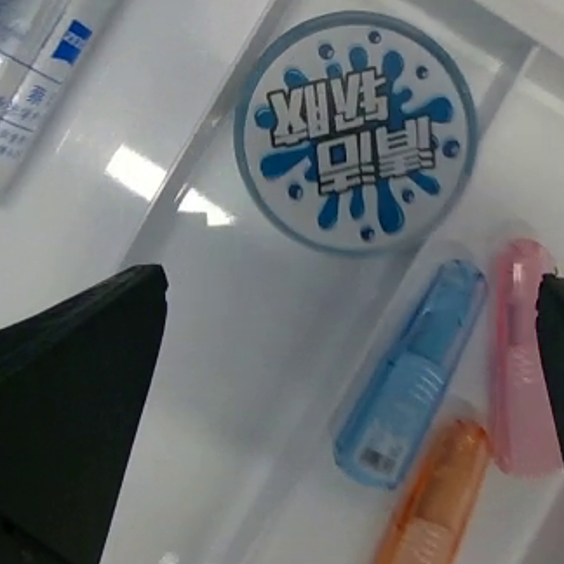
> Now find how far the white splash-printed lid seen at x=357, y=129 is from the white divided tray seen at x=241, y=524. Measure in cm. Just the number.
15.4
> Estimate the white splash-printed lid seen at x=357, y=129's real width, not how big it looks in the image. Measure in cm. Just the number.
6.1
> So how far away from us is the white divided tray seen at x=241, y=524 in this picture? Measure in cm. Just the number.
24.2
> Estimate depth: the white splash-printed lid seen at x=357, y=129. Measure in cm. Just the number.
17.6
